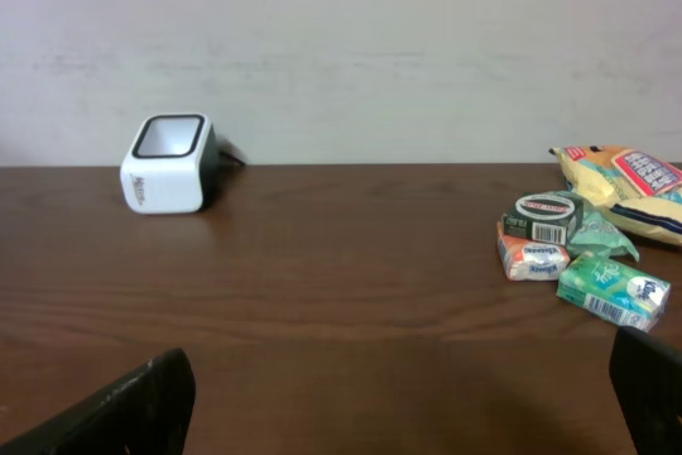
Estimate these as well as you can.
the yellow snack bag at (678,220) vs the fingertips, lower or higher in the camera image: Higher.
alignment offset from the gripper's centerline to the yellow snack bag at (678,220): Right by 27.1 cm, then down by 8.4 cm.
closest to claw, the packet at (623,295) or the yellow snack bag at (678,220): The packet.
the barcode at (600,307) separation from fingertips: 29.6 cm.
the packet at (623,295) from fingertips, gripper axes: Right by 18.4 cm, then down by 11.3 cm, then forward by 20.1 cm.
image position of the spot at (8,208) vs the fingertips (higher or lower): Higher.
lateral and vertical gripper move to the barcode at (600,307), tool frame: Right by 17.1 cm, then down by 12.8 cm.
